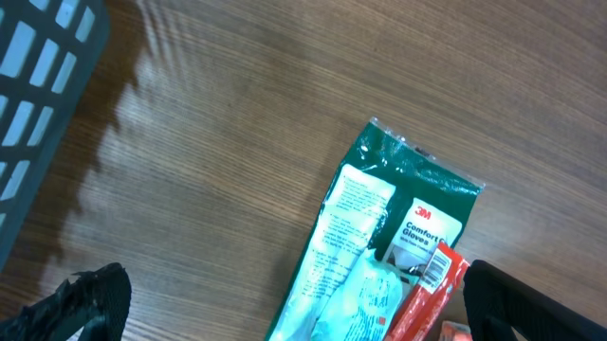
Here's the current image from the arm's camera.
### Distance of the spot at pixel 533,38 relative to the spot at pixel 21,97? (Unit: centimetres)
42.7 centimetres

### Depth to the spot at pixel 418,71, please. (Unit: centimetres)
29.0 centimetres

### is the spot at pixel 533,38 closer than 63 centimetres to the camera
Yes

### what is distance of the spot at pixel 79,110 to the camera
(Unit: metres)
0.243 metres

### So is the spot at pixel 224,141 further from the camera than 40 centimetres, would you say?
No

